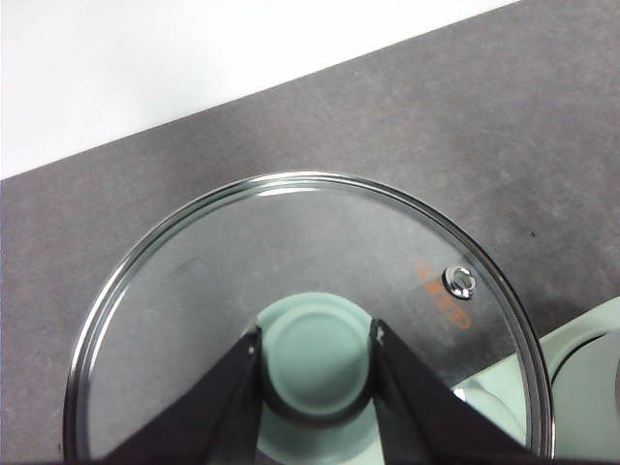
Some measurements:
Distance between point [460, 159] and point [390, 414] please
Options: 20.9 cm | 85.4 cm | 42.2 cm
-> 42.2 cm
Which of point [431, 85] and point [481, 438] is at the front, depth-wise?
Options: point [431, 85] | point [481, 438]
-> point [481, 438]
Tell me the distance between the camera and point [390, 414].
Options: 18.9 cm | 72.1 cm | 9.7 cm | 36.9 cm
-> 9.7 cm
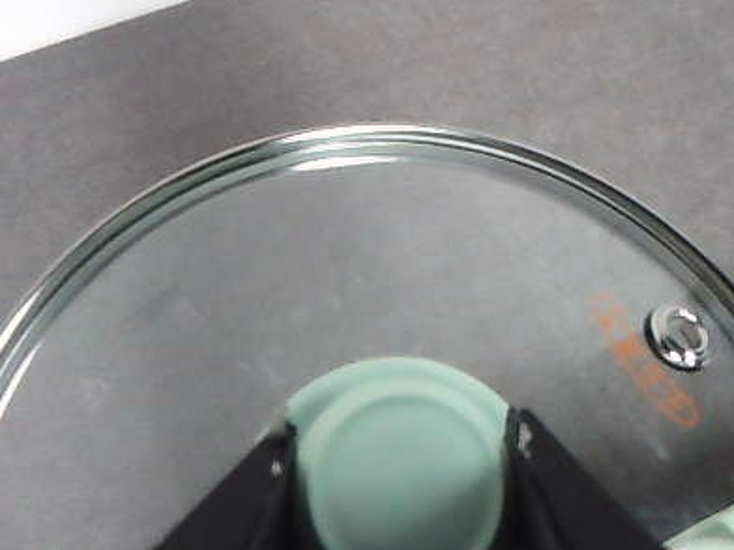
Distance between point [98, 502] and point [396, 532] please
Options: 91.4 cm | 63.5 cm | 44.1 cm | 30.6 cm
-> 30.6 cm
Which of point [294, 92] and point [500, 382] is at the front, depth-wise?
Options: point [500, 382] | point [294, 92]
-> point [500, 382]
Tell me the distance between the camera and point [396, 532].
Options: 46.9 cm | 4.9 cm | 10.3 cm | 22.0 cm
-> 10.3 cm
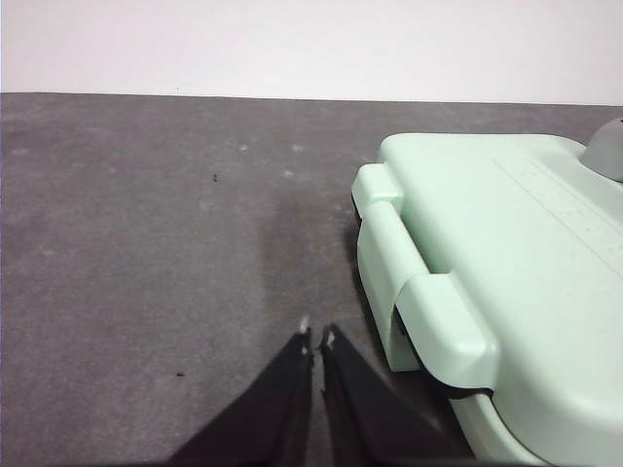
Distance between point [3, 358] and point [596, 425] please
Options: 14.0 cm | 28.9 cm | 59.5 cm | 6.8 cm
-> 28.9 cm
Which of point [3, 358] and point [90, 49] is at the front, depth-wise?
Options: point [3, 358] | point [90, 49]
-> point [3, 358]
Tell me the distance between the camera and point [596, 425].
Options: 25.9 cm | 8.8 cm | 15.1 cm | 5.1 cm
-> 15.1 cm
